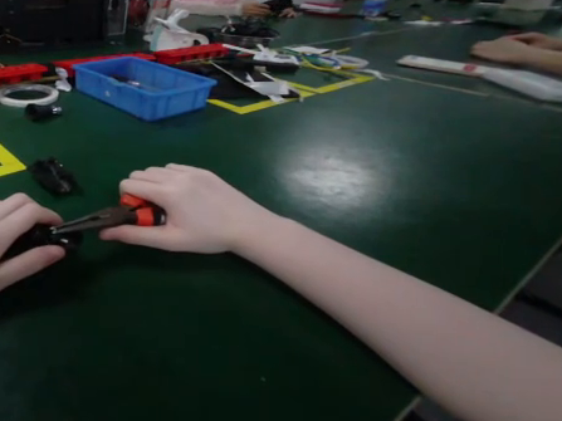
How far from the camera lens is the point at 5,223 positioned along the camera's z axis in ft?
0.829

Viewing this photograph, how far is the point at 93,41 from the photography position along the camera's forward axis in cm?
87.1

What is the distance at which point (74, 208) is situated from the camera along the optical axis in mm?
350

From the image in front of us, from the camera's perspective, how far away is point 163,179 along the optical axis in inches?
12.99

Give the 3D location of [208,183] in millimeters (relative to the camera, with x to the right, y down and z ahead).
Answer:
(-48, -23, 347)

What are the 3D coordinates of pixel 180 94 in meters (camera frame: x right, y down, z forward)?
(-0.111, -0.202, 0.559)

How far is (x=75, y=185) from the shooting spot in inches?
14.90

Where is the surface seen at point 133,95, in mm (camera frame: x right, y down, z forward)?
(-171, -196, 528)

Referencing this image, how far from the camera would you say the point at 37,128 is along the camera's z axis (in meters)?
0.463

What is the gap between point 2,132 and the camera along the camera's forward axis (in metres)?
0.431

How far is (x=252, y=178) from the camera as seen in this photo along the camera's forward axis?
56.15 inches

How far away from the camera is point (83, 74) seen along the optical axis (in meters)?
0.557
